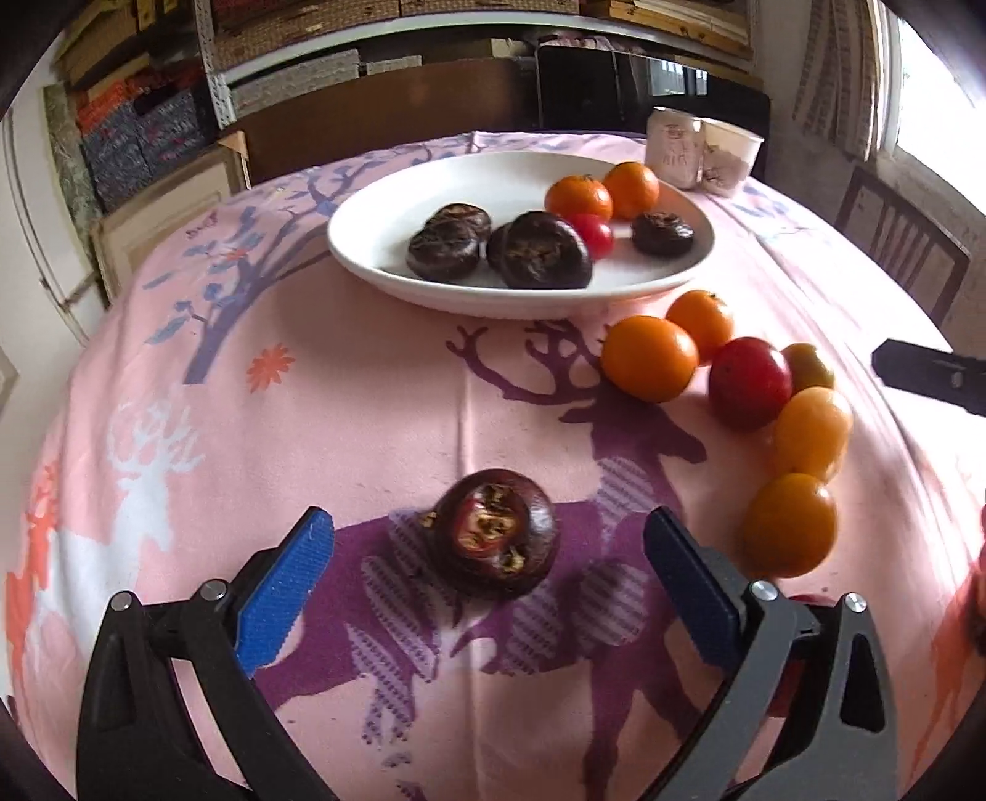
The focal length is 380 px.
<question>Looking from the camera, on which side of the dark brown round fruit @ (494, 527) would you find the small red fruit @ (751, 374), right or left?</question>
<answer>right</answer>
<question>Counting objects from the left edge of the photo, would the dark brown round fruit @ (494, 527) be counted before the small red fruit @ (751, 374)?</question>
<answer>yes</answer>
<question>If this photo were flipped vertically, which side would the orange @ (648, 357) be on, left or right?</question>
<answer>right</answer>
